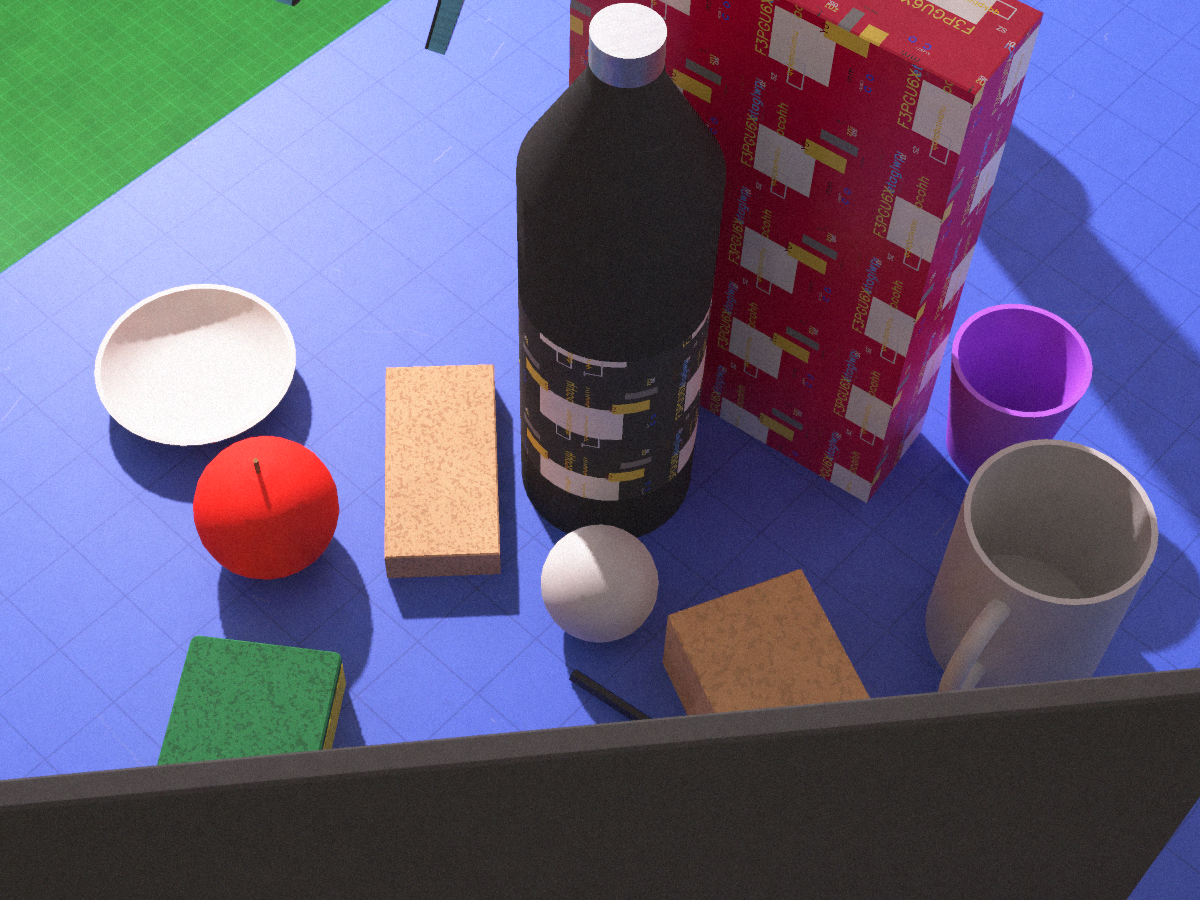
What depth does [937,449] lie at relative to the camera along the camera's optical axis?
3.313ft

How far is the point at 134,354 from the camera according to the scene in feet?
3.349

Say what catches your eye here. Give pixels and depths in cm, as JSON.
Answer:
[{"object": "box", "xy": [441, 472], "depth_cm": 97.0}, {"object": "ball", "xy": [599, 583], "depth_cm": 90.0}]

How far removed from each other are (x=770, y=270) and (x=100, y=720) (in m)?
0.382

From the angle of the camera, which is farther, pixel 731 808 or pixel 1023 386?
pixel 1023 386

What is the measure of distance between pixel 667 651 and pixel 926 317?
0.656ft

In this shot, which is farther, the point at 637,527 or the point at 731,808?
the point at 637,527

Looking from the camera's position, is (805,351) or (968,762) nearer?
(968,762)

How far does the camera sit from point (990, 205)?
43.45 inches

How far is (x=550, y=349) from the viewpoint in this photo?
0.855 metres

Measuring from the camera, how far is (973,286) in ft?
3.513

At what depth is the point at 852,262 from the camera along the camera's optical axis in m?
0.858

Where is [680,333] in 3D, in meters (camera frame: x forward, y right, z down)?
(0.844, 0.035, -0.051)

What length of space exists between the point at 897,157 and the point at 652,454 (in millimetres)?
199

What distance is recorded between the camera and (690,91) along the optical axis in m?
0.843

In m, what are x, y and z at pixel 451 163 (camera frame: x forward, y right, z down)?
(1.111, -0.086, -0.166)

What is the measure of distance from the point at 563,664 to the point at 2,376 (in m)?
0.343

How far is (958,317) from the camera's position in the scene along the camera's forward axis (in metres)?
1.058
